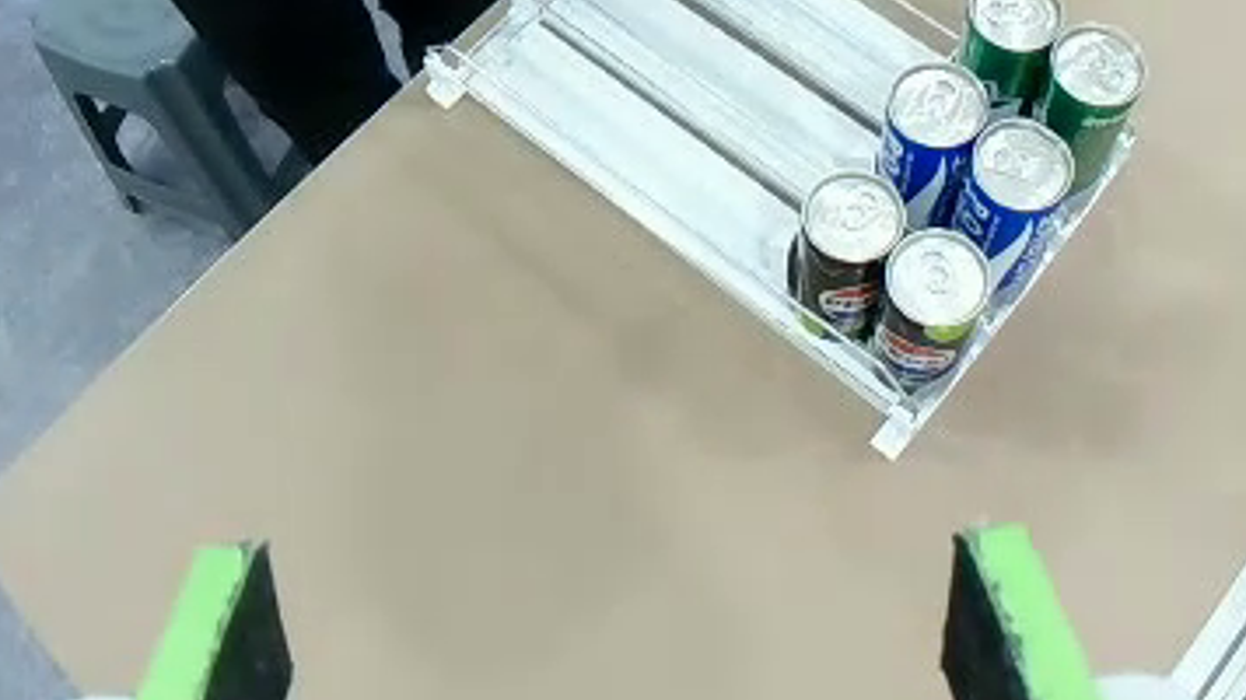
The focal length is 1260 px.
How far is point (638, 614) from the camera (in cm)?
65.2
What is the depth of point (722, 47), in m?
0.81
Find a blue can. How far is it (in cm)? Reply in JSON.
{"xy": [936, 120], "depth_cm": 61.7}
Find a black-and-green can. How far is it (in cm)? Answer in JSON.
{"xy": [1013, 8], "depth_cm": 64.6}
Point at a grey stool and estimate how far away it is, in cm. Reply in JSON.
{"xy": [117, 50], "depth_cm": 145.0}
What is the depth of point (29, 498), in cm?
71.1
